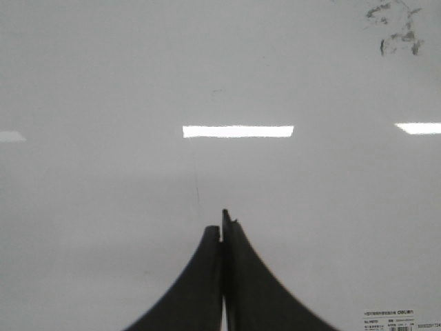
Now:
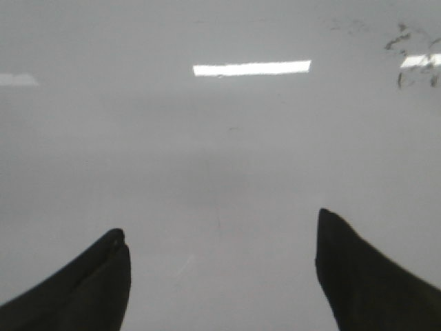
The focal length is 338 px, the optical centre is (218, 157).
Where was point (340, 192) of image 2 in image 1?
[328, 163]
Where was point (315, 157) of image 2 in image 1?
[301, 123]
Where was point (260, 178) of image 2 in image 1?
[243, 144]
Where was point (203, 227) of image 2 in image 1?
[180, 199]
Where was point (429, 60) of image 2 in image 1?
[409, 29]
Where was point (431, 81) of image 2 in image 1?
[412, 49]
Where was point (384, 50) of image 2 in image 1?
[365, 18]
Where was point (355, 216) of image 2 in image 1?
[344, 191]
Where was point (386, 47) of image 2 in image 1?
[367, 15]
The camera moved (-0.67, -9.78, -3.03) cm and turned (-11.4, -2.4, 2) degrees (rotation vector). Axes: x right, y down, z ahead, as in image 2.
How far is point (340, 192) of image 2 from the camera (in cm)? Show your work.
In image 1: (328, 163)
Lens distortion: small
Without the rotation = (328, 163) rotated by (11.4, 2.4, -2) degrees = (345, 90)
Disparity in y = 90 - 192 = -102 px
Pixels from centre = 90 - 157 = -67 px
Depth = (focal length * move down - pixels from centre * move ahead) / disparity = (338 * (-9.78) - (-67) * (-3.03)) / (-102) = (-3305.64 - 203.01) / (-102) = -3508.65 / (-102) = 34.4 cm
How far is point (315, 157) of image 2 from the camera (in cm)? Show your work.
In image 1: (301, 123)
Lens distortion: small
Without the rotation = (301, 123) rotated by (11.4, 2.4, -2) degrees = (318, 49)
Disparity in y = 49 - 157 = -108 px
Pixels from centre = 49 - 157 = -108 px
Depth = (focal length * move down - pixels from centre * move ahead) / disparity = (338 * (-9.78) - (-108) * (-3.03)) / (-108) = (-3305.64 - 327.24) / (-108) = -3632.88 / (-108) = 33.6 cm
